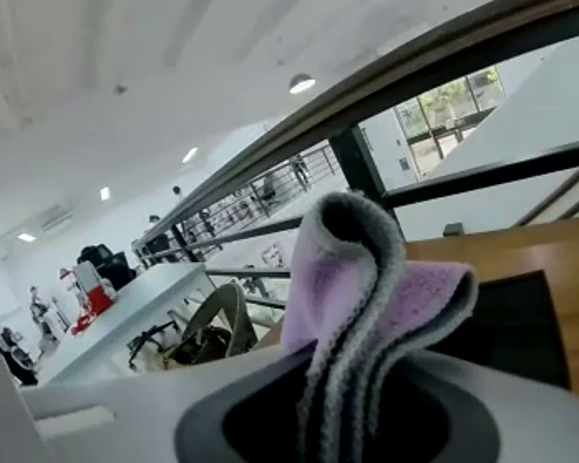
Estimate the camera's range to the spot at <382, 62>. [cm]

34 cm

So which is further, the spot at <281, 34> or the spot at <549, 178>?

The spot at <281, 34>

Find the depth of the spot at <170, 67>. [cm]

399 cm

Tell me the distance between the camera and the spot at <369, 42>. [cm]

460 cm

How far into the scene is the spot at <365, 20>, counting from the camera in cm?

411 cm

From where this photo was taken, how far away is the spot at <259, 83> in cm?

525 cm

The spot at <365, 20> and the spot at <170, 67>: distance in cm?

396 cm

